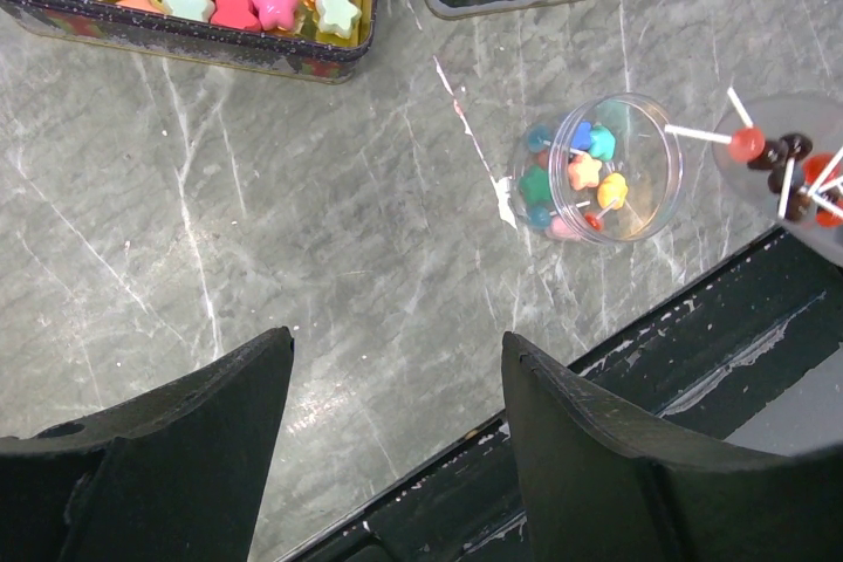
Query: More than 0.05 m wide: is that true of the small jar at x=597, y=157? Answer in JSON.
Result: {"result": true}
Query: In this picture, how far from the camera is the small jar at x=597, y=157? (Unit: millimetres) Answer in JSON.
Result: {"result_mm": 321}
